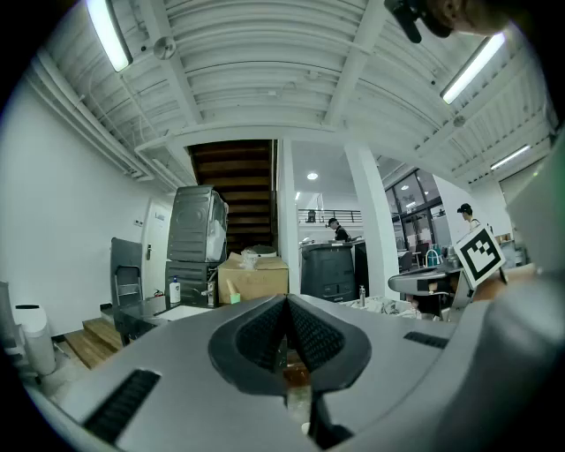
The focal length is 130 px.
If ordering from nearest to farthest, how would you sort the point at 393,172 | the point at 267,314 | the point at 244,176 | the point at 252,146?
1. the point at 267,314
2. the point at 252,146
3. the point at 244,176
4. the point at 393,172

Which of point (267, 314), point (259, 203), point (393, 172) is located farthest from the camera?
point (393, 172)

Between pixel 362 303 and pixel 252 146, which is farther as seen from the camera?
pixel 252 146

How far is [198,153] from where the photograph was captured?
168.2 cm

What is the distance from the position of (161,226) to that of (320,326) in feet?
13.258

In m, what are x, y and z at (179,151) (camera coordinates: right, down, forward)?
(-1.556, -1.107, 1.511)

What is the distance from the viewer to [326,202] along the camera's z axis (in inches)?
229.76

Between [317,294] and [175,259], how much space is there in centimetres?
151.1

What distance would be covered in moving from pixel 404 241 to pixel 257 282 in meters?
7.425

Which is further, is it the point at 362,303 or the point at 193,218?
the point at 193,218

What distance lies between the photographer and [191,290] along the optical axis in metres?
1.075

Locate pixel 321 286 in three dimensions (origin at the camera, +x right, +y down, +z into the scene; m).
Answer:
(0.369, 0.610, 1.260)

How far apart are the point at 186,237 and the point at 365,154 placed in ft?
7.435

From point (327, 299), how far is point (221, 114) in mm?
2566

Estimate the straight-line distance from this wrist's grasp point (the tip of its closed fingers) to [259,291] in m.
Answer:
0.938

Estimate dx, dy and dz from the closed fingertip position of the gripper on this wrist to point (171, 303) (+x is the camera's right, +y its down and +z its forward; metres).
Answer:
(-0.823, 0.500, 0.597)

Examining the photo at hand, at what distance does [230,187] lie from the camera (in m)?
2.197

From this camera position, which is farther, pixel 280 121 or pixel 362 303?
pixel 280 121

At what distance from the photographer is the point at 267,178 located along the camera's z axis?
7.211 feet

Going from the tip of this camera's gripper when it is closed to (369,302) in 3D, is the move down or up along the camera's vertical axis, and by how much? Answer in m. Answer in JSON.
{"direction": "down", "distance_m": 0.579}

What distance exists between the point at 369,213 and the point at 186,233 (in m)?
1.935

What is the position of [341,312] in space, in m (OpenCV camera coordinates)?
(0.035, 0.055, 0.072)

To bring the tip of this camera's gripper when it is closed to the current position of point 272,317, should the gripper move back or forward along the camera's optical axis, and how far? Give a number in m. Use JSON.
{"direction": "back", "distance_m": 0.023}

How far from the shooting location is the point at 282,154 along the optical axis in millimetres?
1646

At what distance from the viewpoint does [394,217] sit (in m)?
6.042

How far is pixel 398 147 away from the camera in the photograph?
1.632 m

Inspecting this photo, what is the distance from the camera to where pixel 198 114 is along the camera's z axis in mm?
1202
